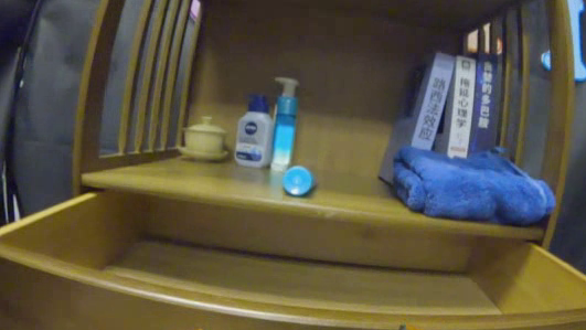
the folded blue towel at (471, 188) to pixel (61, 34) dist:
821 mm
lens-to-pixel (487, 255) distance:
412 mm
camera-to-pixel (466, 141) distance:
509 mm
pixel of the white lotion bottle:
(255, 132)
